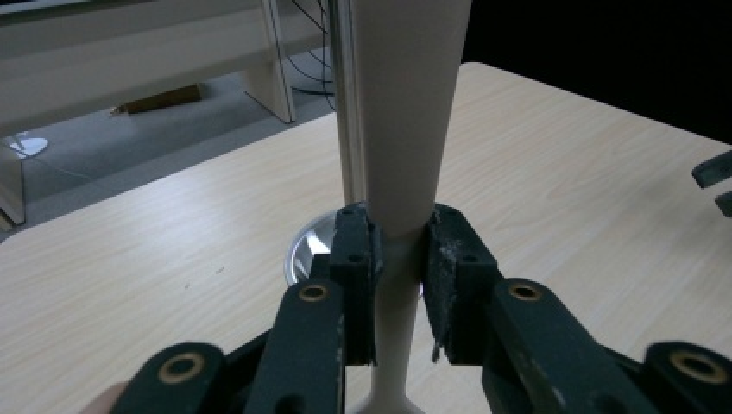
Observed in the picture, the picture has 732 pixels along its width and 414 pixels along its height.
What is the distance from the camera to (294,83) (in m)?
1.794

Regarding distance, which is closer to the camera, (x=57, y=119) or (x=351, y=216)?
(x=351, y=216)

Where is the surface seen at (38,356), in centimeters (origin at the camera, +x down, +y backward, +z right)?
(12.0, -30.0, -26.4)

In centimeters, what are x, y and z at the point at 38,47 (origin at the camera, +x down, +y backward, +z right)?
(-45.1, -104.9, -92.3)

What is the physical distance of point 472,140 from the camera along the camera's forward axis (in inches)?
19.74

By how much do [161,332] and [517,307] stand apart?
331 millimetres

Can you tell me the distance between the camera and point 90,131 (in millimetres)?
1611

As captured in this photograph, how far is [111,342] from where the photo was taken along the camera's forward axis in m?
0.309

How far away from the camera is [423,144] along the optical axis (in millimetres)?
77

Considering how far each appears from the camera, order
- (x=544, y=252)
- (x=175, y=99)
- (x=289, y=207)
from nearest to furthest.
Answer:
(x=544, y=252) → (x=289, y=207) → (x=175, y=99)

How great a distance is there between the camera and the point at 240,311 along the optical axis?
32.9cm

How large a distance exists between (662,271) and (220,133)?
155.5 centimetres

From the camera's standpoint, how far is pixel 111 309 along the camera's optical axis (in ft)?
1.089

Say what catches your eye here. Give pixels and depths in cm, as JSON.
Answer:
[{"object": "pale handle", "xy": [403, 130], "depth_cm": 7.4}]

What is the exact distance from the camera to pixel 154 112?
1.724 metres

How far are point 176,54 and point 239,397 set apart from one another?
1431 mm

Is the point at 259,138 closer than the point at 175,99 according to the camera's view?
Yes

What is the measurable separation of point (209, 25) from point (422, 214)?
1415mm
